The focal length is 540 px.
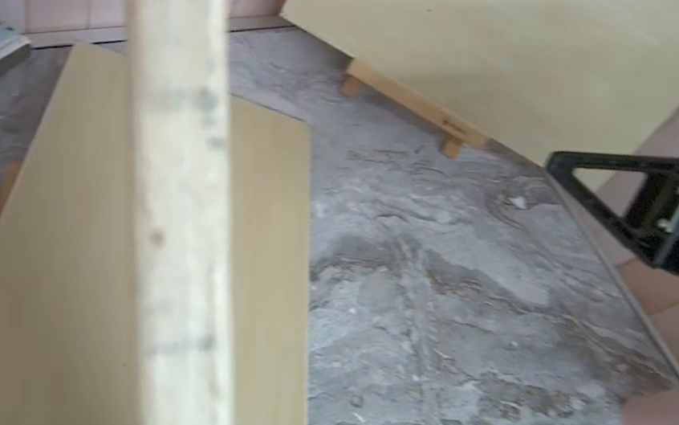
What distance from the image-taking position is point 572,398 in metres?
0.691

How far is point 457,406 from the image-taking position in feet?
2.021

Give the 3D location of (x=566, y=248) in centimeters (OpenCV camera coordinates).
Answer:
(27.0, 3.7, 79.6)

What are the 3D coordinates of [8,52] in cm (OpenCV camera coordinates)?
(-35.5, -16.0, 50.5)

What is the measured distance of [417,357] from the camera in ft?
2.031

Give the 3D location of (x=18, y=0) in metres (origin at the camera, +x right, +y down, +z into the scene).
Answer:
(-0.357, -0.222, 0.521)

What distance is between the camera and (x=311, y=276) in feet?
1.961

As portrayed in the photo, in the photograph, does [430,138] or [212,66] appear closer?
[212,66]

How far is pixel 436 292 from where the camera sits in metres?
0.667

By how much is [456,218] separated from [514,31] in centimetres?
21.6

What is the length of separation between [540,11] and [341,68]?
0.774ft

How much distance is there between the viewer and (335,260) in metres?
0.621

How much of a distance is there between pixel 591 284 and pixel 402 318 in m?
0.283

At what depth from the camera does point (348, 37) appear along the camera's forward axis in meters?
0.675

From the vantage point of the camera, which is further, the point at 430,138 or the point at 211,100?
the point at 430,138

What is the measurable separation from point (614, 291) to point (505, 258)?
154 millimetres

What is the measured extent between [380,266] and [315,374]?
146 millimetres

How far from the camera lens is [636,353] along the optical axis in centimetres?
76.7

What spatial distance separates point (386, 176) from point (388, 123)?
0.264 feet

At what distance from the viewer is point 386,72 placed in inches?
27.52

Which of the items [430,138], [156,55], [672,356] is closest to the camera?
[156,55]

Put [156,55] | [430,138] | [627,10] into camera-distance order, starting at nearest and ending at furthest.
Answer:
1. [156,55]
2. [627,10]
3. [430,138]

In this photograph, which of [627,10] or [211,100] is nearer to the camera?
[211,100]
